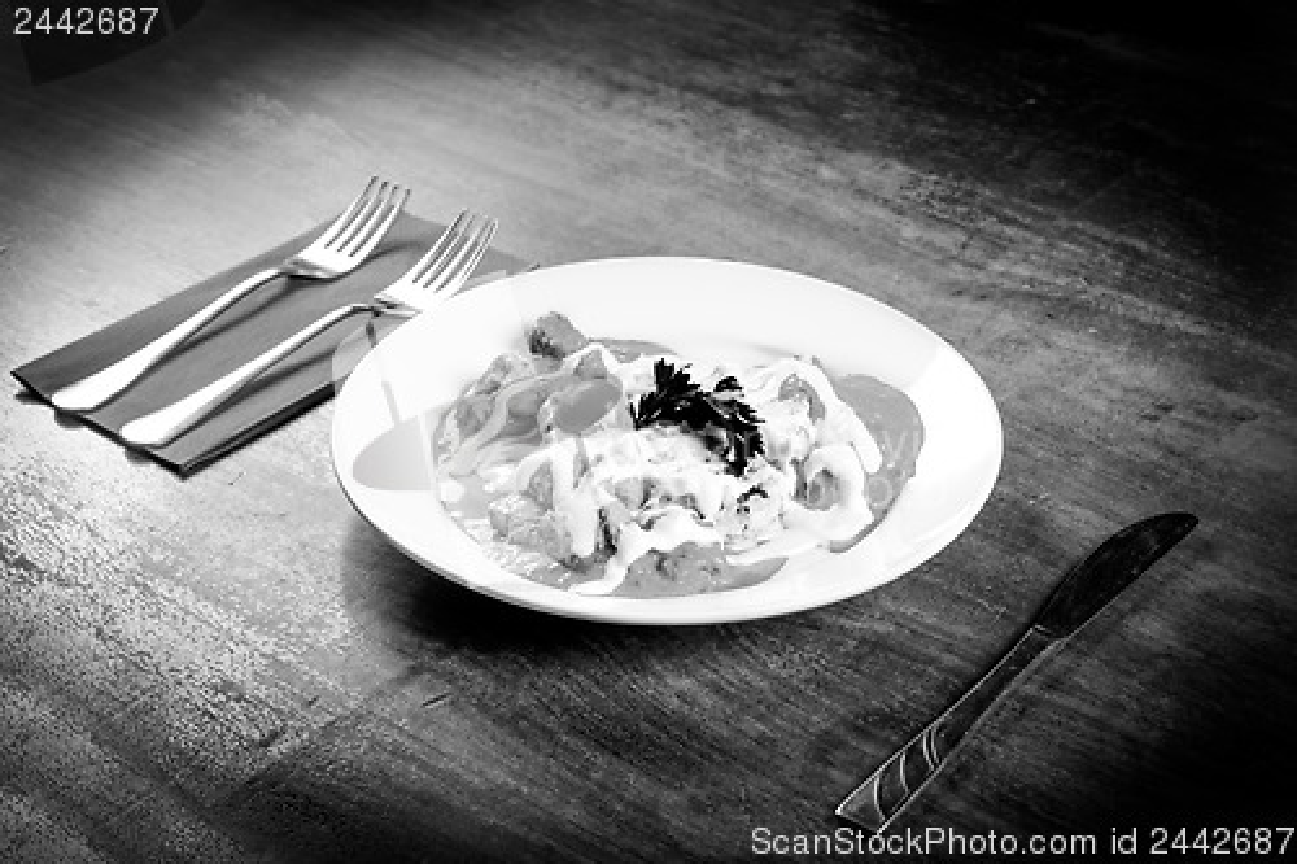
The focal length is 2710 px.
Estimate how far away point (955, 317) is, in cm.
118.4
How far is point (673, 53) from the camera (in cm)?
146.4
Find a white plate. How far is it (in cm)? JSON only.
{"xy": [691, 330], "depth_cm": 111.8}
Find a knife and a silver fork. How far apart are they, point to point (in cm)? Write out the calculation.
Knife: pixel (1015, 665), depth: about 95.2 cm
Silver fork: pixel (390, 299), depth: about 116.1 cm
Difference in the image plane: about 27.7 cm
Depth difference = 116.1 - 95.2 = 20.9 cm
Distance = sqrt(difference in the image plane^2 + depth difference^2) = sqrt(27.7^2 + 20.9^2) = 34.7 cm
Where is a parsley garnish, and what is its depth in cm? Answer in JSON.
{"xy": [704, 413], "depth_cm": 98.6}
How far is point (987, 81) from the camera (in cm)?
143.3
